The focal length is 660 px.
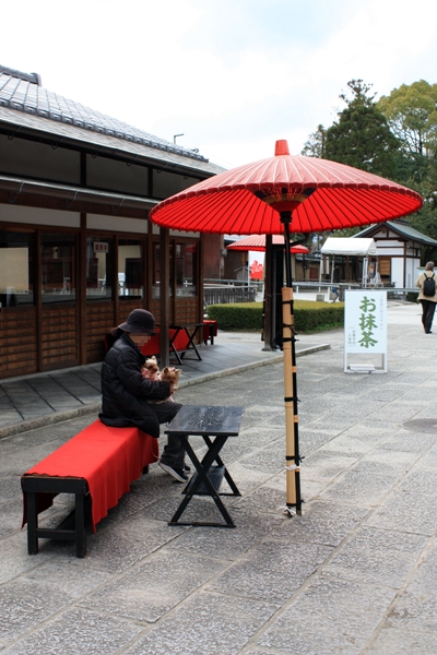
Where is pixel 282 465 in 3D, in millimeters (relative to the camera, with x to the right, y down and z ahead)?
(557, 1205, 5789)

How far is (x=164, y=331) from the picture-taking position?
1043 cm

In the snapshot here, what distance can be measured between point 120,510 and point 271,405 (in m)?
4.11

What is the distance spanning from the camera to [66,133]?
8.50 metres

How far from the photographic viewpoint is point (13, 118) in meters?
7.83

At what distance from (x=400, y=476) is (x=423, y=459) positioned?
635mm

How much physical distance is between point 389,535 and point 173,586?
1.51 metres

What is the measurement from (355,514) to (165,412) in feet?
5.40

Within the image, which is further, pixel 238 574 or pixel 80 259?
pixel 80 259

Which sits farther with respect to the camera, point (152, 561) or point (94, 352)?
point (94, 352)

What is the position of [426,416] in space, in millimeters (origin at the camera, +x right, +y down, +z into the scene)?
(2479, 1061, 7906)

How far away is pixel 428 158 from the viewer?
5541cm

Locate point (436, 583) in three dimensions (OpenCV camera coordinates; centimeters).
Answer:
(116, 136, 353)

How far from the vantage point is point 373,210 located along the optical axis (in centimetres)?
499

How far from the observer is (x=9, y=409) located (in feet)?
25.3

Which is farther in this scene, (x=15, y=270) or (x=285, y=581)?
(x=15, y=270)

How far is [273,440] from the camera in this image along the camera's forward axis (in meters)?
6.70

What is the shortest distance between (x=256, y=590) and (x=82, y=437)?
72.7 inches

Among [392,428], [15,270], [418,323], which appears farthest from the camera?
[418,323]

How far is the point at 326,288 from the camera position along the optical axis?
1714 inches

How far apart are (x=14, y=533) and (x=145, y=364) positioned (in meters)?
1.59

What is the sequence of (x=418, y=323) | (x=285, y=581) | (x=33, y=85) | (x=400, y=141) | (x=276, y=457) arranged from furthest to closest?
(x=400, y=141), (x=418, y=323), (x=33, y=85), (x=276, y=457), (x=285, y=581)

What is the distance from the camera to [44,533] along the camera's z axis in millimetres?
3947
